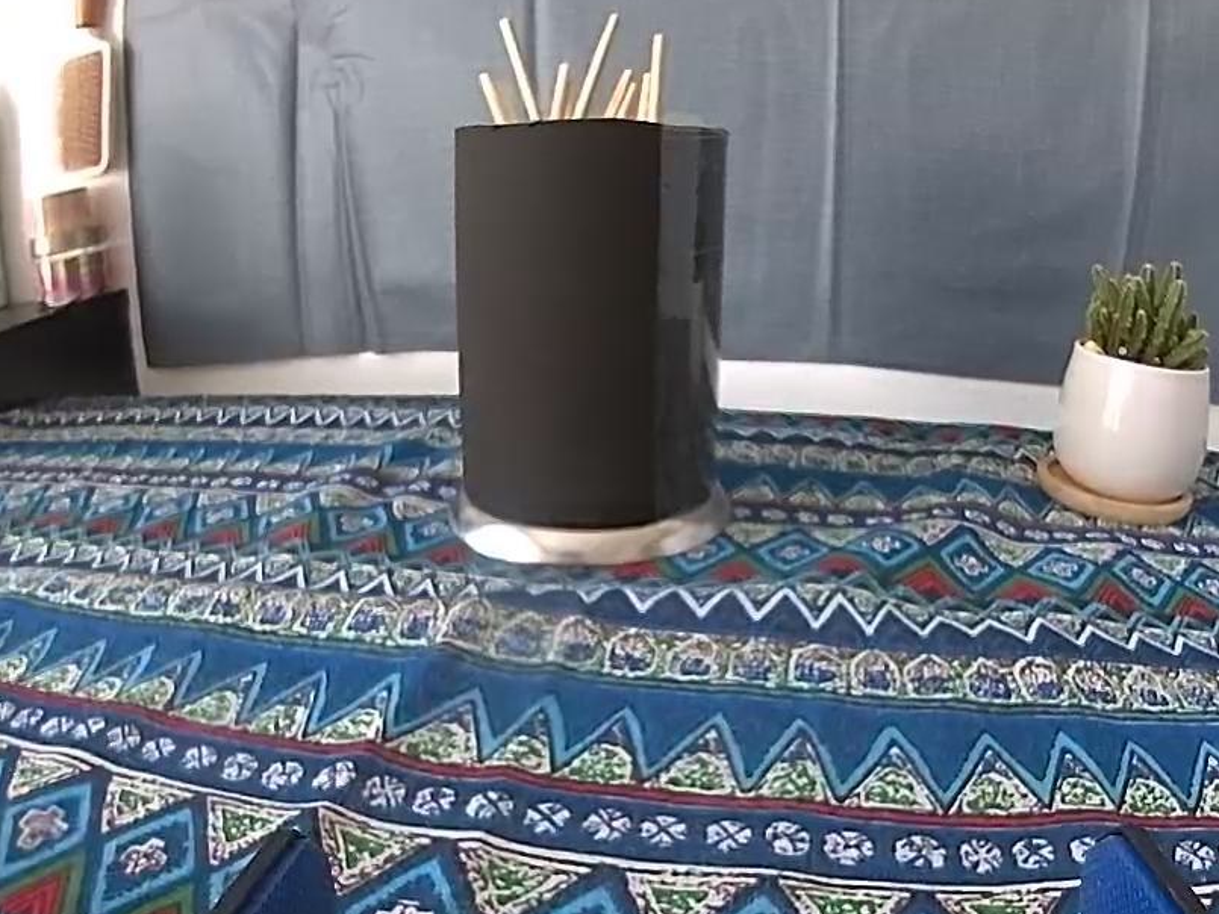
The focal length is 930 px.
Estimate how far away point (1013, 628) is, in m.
0.305
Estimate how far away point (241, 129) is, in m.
0.614
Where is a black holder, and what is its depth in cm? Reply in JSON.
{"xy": [585, 227], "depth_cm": 30.5}
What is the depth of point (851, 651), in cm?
29.5
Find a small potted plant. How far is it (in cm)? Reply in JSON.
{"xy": [1131, 433], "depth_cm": 39.7}
